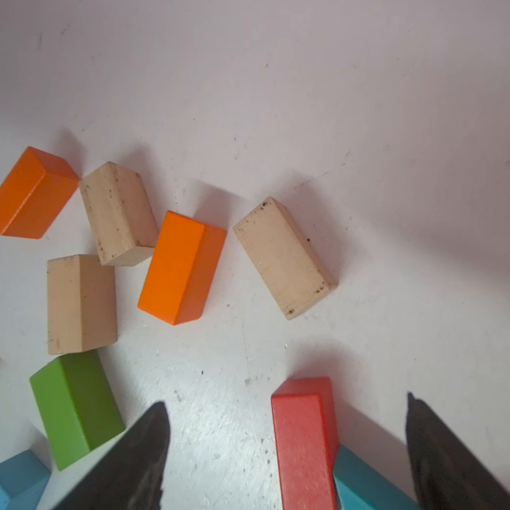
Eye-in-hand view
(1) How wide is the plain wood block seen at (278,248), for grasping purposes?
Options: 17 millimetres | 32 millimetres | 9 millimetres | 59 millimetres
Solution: 32 millimetres
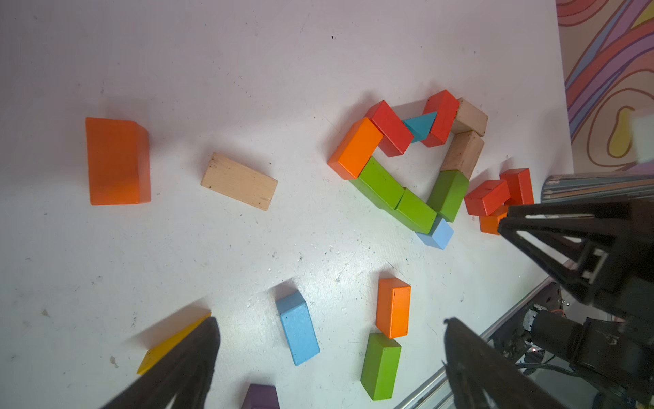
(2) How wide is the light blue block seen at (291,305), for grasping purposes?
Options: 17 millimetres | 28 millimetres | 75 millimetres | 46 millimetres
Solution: 28 millimetres
